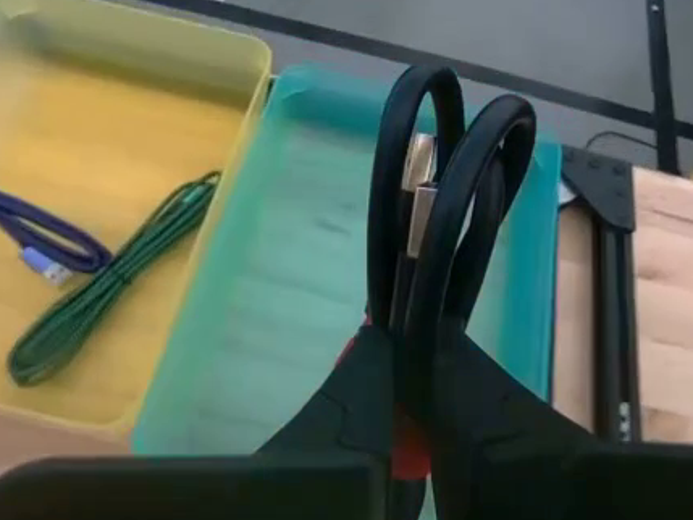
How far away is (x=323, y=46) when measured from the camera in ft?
5.43

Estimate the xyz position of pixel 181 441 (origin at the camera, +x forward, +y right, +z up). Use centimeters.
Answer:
(29.0, -9.1, -10.1)

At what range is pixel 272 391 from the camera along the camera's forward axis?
1.014 ft

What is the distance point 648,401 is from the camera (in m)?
0.34

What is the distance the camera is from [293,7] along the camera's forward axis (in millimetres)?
1713

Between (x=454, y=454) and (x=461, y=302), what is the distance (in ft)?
0.12

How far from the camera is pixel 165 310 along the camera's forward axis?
323mm

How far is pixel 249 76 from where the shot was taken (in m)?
0.37

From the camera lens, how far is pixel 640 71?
1.79 m

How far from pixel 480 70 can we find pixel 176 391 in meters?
1.66

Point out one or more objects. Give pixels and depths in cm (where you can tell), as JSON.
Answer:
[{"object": "coiled black USB cable", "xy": [438, 155]}, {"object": "teal bin", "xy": [306, 239], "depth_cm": 35.6}, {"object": "yellow bin", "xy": [79, 117], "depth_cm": 37.8}, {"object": "green cable", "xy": [102, 286]}]

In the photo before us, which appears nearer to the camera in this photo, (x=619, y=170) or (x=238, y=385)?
(x=238, y=385)

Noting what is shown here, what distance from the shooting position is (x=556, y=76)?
1728mm

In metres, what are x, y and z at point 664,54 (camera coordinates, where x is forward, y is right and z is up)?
(1.848, 1.137, 0.736)

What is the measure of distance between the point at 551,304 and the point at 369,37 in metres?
1.59

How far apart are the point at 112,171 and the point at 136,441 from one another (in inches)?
8.04

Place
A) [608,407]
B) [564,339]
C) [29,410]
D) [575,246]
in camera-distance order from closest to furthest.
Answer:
1. [29,410]
2. [608,407]
3. [564,339]
4. [575,246]

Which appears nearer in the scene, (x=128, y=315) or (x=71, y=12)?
(x=128, y=315)
